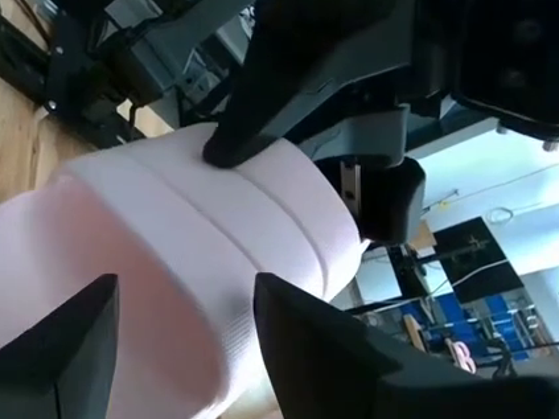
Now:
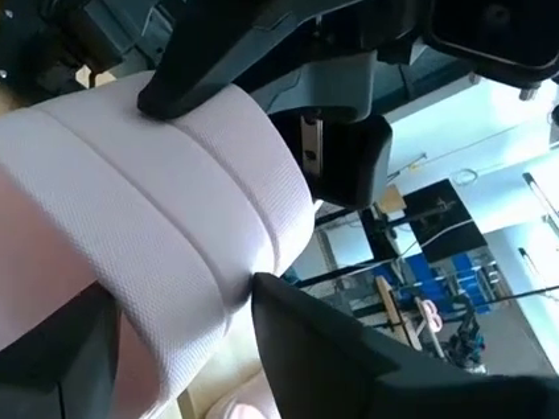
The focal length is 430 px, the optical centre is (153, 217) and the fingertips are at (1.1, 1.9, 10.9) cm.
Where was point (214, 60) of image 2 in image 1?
[267, 118]
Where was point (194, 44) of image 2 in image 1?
[251, 104]
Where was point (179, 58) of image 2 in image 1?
[237, 116]
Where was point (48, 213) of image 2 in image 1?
[138, 234]
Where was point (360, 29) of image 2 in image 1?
[394, 90]
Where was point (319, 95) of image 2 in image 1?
[357, 145]
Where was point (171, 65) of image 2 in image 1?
[230, 121]
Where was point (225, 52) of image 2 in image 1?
[276, 111]
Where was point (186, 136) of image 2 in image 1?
[247, 181]
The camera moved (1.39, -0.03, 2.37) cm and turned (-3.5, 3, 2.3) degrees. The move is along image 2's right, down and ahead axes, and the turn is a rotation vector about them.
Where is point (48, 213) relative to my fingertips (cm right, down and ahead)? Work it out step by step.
Match in image 1: (138, 234)
Lens distortion: small
Corrected for the turn = (138, 234) rotated by (3.5, -3, -2.3) degrees = (116, 209)
Disparity in x = 116 - 48 = 68 px
Pixels from centre = 116 - 153 = -37 px
Depth = (focal length · move right - pixels from centre · move ahead) / disparity = (430 · 1.39 - (-37) · 2.37) / 68 = (597.7 - (-87.69)) / 68 = 685.39 / 68 = 10.1 cm
Right of the camera = (x - centre x) · depth / focal length = (48 - 153) · 10.1 / 430 = -2.5 cm
Down from the camera = (y - centre y) · depth / focal length = (213 - 217) · 10.1 / 430 = -0.1 cm
Offset = (right, down, depth) - fingertips = (-2.5, -0.1, 10.1) - (1.1, 1.9, 10.9) = (-3.6, -2.0, -0.8) cm
Between the fingers? no
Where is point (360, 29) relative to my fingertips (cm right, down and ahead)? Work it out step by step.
Match in image 1: (394, 90)
Lens distortion: small
Corrected for the turn = (394, 90) rotated by (3.5, -3, -2.3) degrees = (364, 56)
Disparity in y = 56 - 29 = 27 px
Pixels from centre = 56 - 217 = -161 px
Depth = (focal length · move down - pixels from centre · move ahead) / disparity = (430 · (-0.03) - (-161) · 2.37) / 27 = (-12.9 - (-381.57)) / 27 = 368.67 / 27 = 13.7 cm
Right of the camera = (x - centre x) · depth / focal length = (360 - 153) · 13.7 / 430 = 6.6 cm
Down from the camera = (y - centre y) · depth / focal length = (29 - 217) · 13.7 / 430 = -6.0 cm
Offset = (right, down, depth) - fingertips = (6.6, -6.0, 13.7) - (1.1, 1.9, 10.9) = (5.5, -7.9, 2.8) cm
Between the fingers? no
